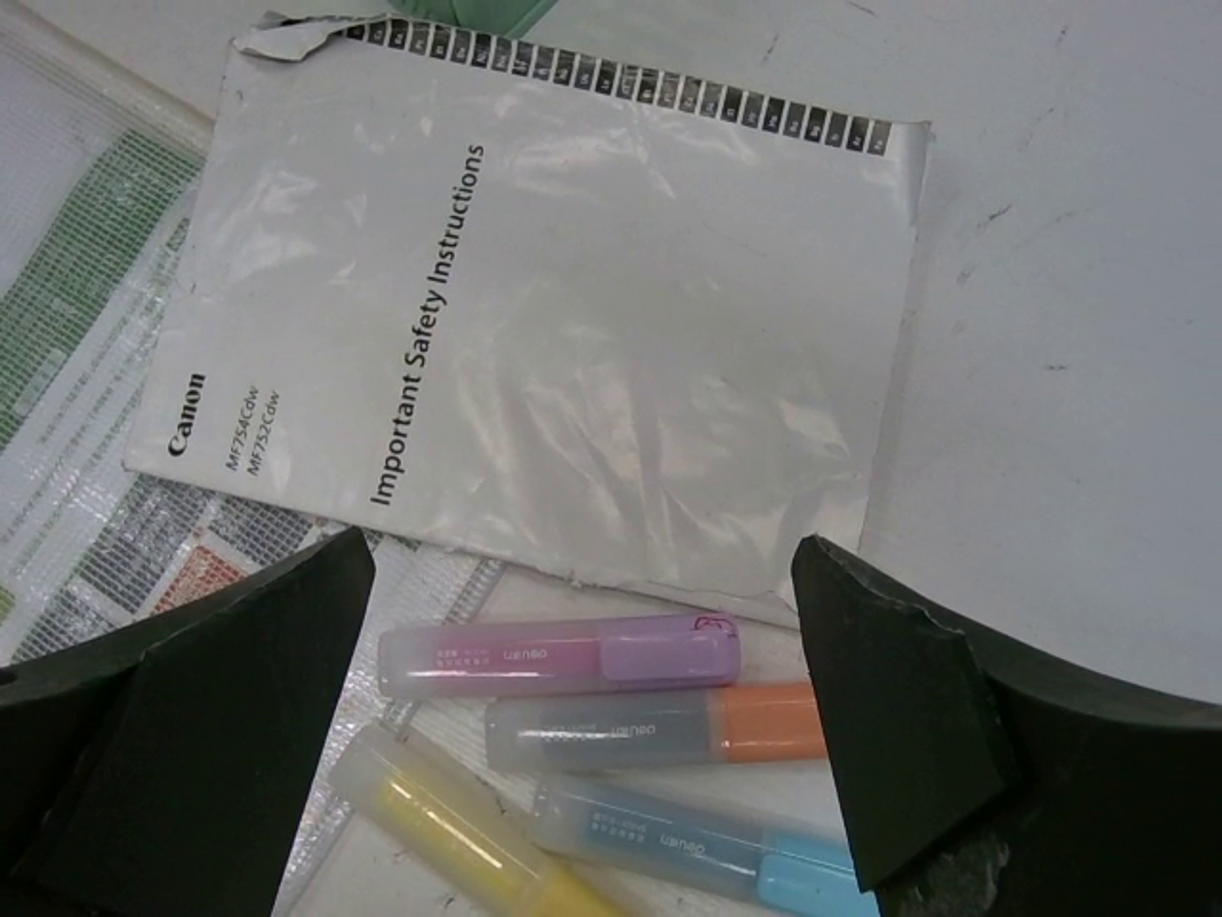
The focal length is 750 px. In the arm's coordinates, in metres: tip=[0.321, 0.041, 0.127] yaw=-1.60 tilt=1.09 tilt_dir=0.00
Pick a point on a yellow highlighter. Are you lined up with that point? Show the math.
Yellow highlighter: pixel (417, 793)
Where the gripper would land if lowered vertically: (608, 581)
Offset right in the picture ≈ -0.061 m
Offset up in the picture ≈ -0.068 m
Picture right, in the arm's axes = (cos(yaw), sin(yaw)) = (cos(-1.60), sin(-1.60)) = (-0.029, -1.000)
Picture up, in the arm's axes = (-sin(yaw), cos(yaw)) = (1.000, -0.029)
Move = offset right × picture right + offset up × picture up = -0.061 × (-0.029, -1.000) + (-0.068) × (1.000, -0.029) = (-0.066, 0.063) m
Goal = tip + move = (0.321, 0.041) + (-0.066, 0.063) = (0.255, 0.104) m
Length of the move = √((-0.066)² + 0.063²) = 0.091 m
Lined up (within 0.02 m)? 0.091 ≥ 0.02, so no
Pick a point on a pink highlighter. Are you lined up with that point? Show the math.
Pink highlighter: pixel (673, 650)
Where the gripper would land if lowered vertically: (608, 581)
Offset right in the picture ≈ 0.022 m
Offset up in the picture ≈ -0.022 m
Picture right, in the arm's axes = (cos(yaw), sin(yaw)) = (cos(-1.60), sin(-1.60)) = (-0.029, -1.000)
Picture up, in the arm's axes = (-sin(yaw), cos(yaw)) = (1.000, -0.029)
Move = offset right × picture right + offset up × picture up = 0.022 × (-0.029, -1.000) + (-0.022) × (1.000, -0.029) = (-0.023, -0.021) m
Goal = tip + move = (0.321, 0.041) + (-0.023, -0.021) = (0.298, 0.020) m
Length of the move = √((-0.023)² + (-0.021)²) = 0.031 m
Lined up (within 0.02 m)? 0.031 ≥ 0.02, so no
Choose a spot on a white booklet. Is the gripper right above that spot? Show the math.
White booklet: pixel (548, 310)
Where the gripper would land if lowered vertically: (608, 581)
Offset right in the picture ≈ -0.021 m
Offset up in the picture ≈ 0.092 m
Picture right, in the arm's axes = (cos(yaw), sin(yaw)) = (cos(-1.60), sin(-1.60)) = (-0.029, -1.000)
Picture up, in the arm's axes = (-sin(yaw), cos(yaw)) = (1.000, -0.029)
Move = offset right × picture right + offset up × picture up = -0.021 × (-0.029, -1.000) + 0.092 × (1.000, -0.029) = (0.093, 0.018) m
Goal = tip + move = (0.321, 0.041) + (0.093, 0.018) = (0.414, 0.059) m
Length of the move = √(0.093² + 0.018²) = 0.095 m
Lined up (within 0.02 m)? 0.095 ≥ 0.02, so no
